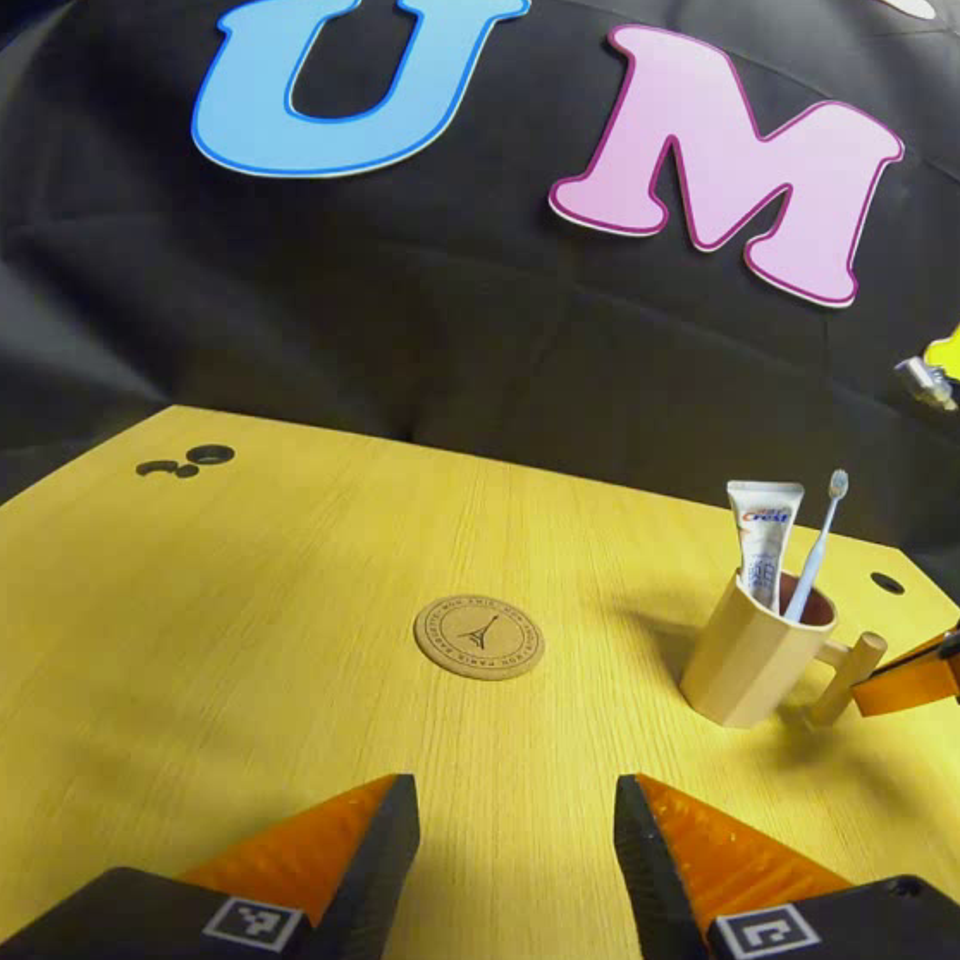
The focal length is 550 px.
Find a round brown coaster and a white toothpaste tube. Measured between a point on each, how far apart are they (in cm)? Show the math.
Round brown coaster: at (480, 637), depth: about 37.7 cm
White toothpaste tube: at (763, 499), depth: about 32.9 cm
Gap across the image: about 21.2 cm
Depth gap = 37.7 - 32.9 = 4.8 cm
Distance = sqrt(gap across the image^2 + depth gap^2) = sqrt(21.2^2 + 4.8^2) = 21.7 cm
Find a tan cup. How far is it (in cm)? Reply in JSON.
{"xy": [756, 651], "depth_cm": 31.5}
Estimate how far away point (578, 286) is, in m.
0.510
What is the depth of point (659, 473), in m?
0.672
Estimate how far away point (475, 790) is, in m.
0.262
